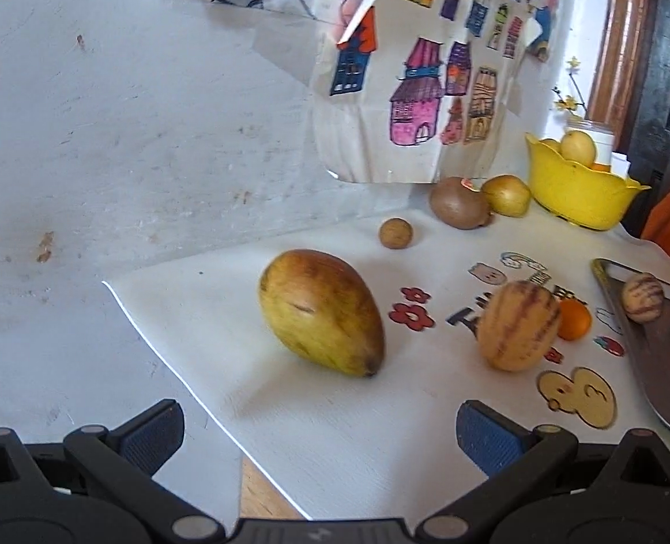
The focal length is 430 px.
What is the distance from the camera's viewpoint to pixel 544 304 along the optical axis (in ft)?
0.721

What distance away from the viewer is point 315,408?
19.2 cm

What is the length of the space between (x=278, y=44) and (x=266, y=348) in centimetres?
20.5

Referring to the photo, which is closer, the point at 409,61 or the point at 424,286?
the point at 424,286

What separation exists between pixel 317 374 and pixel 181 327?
78 millimetres

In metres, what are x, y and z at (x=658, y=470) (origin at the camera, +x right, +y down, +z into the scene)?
(0.068, 0.039, 0.062)

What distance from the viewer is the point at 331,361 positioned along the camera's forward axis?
0.664 ft

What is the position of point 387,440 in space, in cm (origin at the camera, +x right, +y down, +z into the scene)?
(2.4, 7.6, 18.2)

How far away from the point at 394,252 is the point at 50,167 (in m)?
0.269

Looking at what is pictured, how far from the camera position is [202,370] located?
0.653ft

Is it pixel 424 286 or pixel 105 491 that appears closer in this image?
pixel 105 491

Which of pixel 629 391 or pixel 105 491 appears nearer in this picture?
pixel 105 491

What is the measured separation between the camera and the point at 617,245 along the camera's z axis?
0.558 m

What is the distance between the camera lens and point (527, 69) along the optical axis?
0.550 m

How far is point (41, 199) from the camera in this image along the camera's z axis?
0.200 m

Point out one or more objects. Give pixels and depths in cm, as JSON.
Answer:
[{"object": "rough brown kiwi", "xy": [458, 203], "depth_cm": 43.2}, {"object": "glossy yellow plastic bowl", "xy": [578, 188], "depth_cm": 53.5}, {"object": "white wall", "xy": [27, 130], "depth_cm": 17.7}, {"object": "white matt cloth", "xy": [316, 418], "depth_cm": 18.7}, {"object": "smooth-skinned yellow-green mango", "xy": [320, 311], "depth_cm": 19.4}]

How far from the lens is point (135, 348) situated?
0.963 feet

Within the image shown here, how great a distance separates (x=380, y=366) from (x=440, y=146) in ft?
1.015
